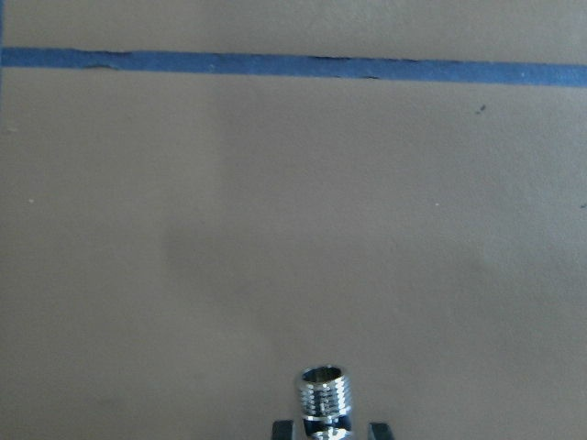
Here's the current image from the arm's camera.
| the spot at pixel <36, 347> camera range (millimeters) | 211 |
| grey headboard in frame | NO |
